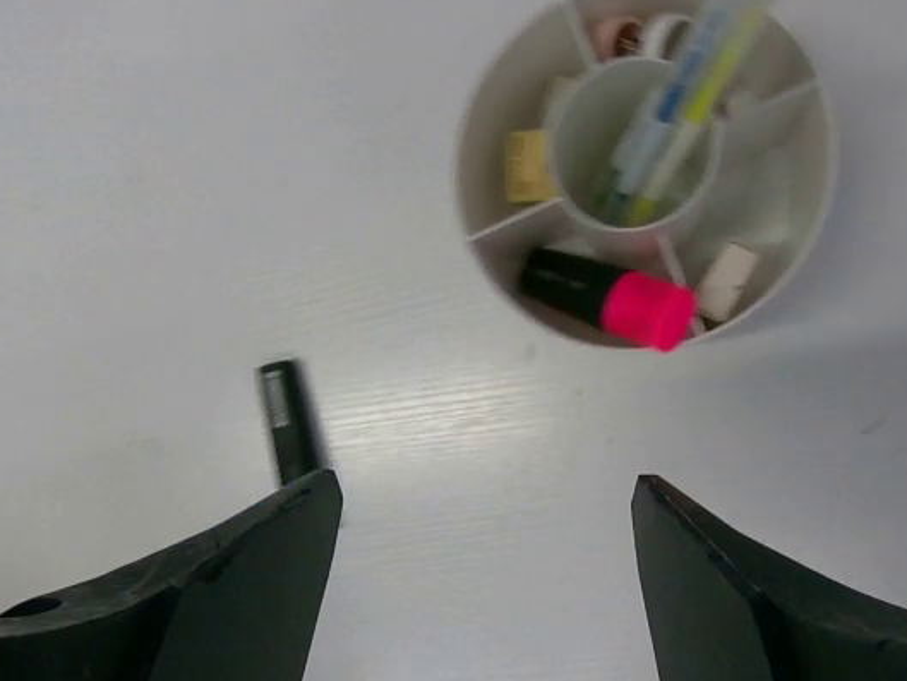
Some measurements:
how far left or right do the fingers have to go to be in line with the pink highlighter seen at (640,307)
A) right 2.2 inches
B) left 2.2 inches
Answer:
A
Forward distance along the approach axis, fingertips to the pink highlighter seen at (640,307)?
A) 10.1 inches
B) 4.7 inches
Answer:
B
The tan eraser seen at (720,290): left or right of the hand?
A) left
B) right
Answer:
B
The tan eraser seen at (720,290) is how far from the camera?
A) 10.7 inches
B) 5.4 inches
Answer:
A
